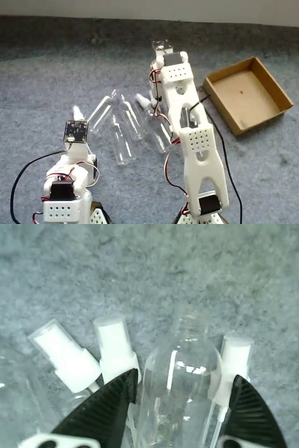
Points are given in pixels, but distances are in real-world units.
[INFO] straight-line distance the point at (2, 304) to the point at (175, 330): 4 in
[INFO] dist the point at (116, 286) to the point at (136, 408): 3 in
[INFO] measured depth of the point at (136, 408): 5 in
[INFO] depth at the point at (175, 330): 5 in
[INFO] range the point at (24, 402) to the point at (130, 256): 5 in
